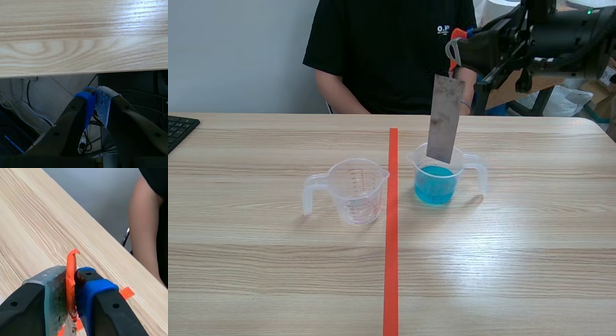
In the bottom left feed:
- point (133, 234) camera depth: 68.6 cm
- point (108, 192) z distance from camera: 89.9 cm
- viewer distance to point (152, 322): 41.7 cm
